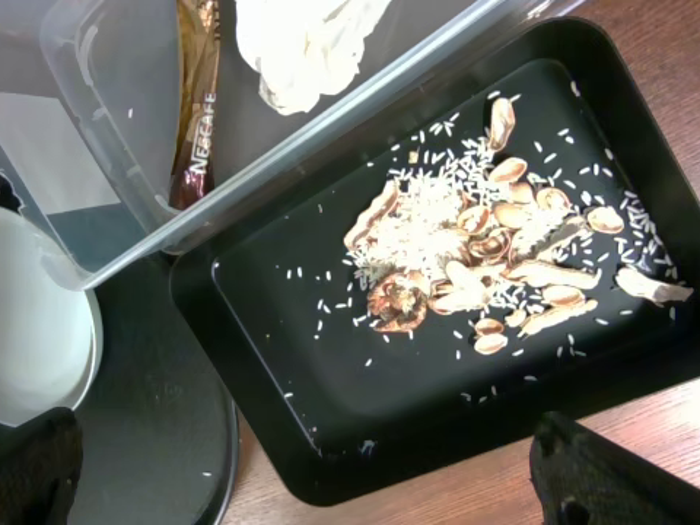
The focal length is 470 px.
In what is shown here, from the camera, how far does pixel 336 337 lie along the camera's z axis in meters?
0.321

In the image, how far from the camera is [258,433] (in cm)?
30.9

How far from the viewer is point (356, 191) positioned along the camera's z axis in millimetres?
298

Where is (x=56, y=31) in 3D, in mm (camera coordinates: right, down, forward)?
(-201, -159, 304)

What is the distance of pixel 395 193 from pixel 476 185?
0.046 m

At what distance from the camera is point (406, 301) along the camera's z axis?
0.957ft

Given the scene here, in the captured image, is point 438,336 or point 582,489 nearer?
point 582,489

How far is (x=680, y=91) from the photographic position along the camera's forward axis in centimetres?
25.9

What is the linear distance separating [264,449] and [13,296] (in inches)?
9.92

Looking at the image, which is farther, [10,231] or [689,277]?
[10,231]

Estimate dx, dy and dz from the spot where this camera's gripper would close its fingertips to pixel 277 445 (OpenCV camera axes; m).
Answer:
(-0.040, 0.090, 0.223)

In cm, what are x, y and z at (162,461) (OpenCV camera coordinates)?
(-15.3, 16.2, 37.1)

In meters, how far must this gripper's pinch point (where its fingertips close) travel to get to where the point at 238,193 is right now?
0.150

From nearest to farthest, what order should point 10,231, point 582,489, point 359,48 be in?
point 582,489
point 359,48
point 10,231

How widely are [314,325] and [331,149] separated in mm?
118

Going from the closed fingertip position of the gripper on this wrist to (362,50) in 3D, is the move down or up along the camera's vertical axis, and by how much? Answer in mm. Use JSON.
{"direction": "up", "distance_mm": 146}

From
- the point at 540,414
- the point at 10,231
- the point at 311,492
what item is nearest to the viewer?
the point at 540,414

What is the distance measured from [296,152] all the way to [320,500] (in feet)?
0.730

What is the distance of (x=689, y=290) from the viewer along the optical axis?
0.888 ft

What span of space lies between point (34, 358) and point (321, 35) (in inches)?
13.74

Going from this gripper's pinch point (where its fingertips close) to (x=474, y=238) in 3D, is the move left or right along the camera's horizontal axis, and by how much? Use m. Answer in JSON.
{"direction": "right", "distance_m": 0.082}

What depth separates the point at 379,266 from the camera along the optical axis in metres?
0.303

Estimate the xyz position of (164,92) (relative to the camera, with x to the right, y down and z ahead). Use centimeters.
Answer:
(-12.5, -11.5, 30.7)

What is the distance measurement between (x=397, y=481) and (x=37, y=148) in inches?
11.64

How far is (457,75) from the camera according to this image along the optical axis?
0.870 ft

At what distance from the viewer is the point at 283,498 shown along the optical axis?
0.357 m

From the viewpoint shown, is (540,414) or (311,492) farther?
(311,492)
